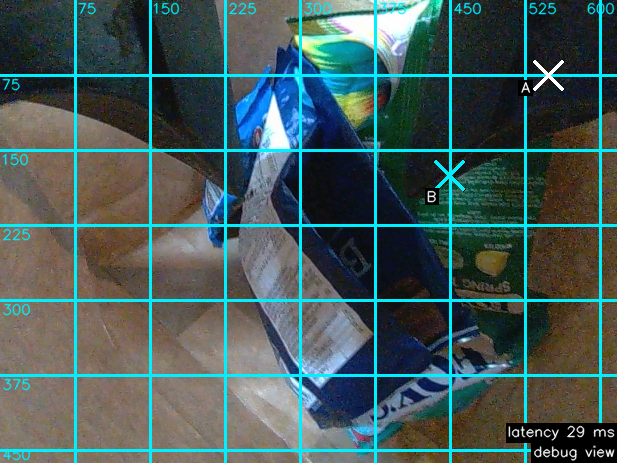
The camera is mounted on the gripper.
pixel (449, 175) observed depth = 11.8cm
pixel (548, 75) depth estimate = 6.3cm
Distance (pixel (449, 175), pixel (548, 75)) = 5.5cm
